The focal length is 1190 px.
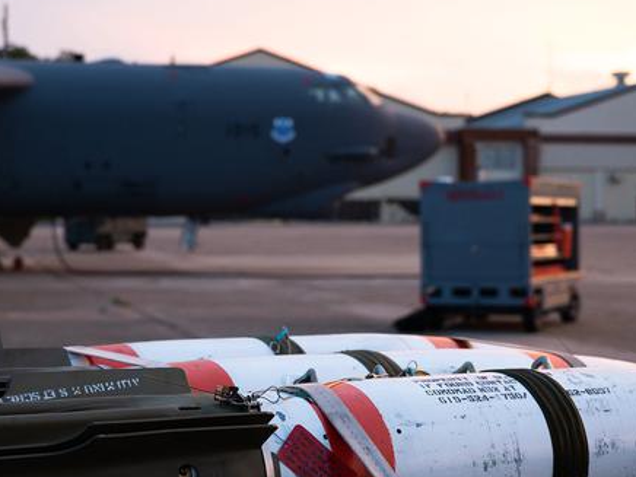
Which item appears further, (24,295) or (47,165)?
(47,165)

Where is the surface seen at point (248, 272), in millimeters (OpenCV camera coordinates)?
(-1304, 630, 22391)

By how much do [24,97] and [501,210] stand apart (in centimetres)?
966

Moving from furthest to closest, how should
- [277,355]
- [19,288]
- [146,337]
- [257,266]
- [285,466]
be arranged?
[257,266], [19,288], [146,337], [277,355], [285,466]

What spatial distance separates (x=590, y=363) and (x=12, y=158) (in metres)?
15.6

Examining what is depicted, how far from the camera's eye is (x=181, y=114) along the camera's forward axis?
64.4 ft

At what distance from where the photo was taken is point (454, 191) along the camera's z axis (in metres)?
13.3

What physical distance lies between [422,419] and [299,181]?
55.2 ft

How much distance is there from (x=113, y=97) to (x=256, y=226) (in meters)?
43.4

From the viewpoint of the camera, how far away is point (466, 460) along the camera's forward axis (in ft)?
12.6

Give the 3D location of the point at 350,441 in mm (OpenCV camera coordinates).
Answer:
(98, 606, 3563)

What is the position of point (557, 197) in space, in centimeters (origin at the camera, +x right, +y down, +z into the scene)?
(275, -47, 1389)

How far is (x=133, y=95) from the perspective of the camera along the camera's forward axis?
64.1ft

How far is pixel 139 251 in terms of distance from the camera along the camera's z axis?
32.2m

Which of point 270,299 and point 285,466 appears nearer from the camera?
point 285,466

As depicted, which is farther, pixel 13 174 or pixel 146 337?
pixel 13 174

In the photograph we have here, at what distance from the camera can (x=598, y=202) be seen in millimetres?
65050

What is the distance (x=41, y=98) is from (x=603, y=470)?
54.3ft

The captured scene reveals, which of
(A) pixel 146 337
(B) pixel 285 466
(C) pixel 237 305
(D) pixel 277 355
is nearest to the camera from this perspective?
(B) pixel 285 466

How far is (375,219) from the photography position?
2756 inches

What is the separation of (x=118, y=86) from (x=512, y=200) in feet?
29.1

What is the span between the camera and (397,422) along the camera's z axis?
378 centimetres

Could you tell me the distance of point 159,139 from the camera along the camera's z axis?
770 inches
